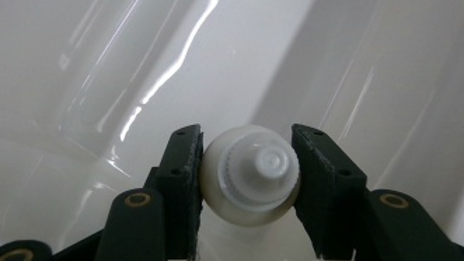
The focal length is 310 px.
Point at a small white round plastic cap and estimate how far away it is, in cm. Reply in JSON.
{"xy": [253, 174], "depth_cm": 8.1}
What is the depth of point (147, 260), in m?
0.052
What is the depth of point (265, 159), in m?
0.080
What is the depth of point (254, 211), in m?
0.086
